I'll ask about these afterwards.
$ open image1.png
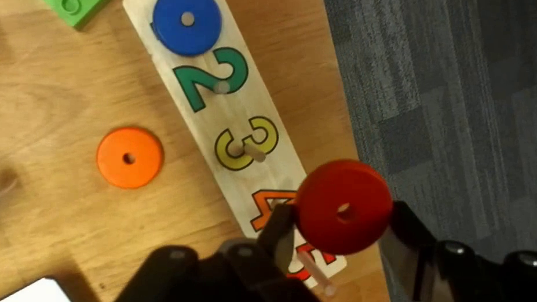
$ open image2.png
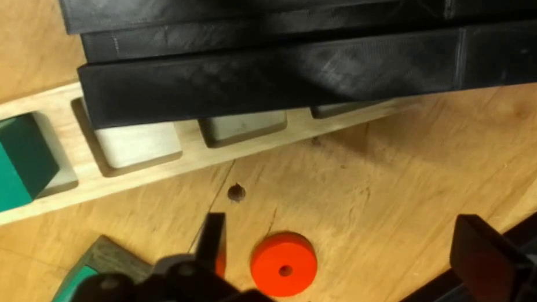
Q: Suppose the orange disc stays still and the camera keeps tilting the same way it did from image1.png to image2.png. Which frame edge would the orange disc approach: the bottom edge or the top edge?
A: The bottom edge.
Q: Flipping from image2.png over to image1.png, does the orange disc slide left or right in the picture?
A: Left.
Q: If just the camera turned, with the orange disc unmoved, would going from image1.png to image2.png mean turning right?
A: No.
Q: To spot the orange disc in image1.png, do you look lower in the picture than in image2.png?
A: No.
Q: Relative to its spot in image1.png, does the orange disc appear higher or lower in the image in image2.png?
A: Lower.
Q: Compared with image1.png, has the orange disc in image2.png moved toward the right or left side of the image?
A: Right.
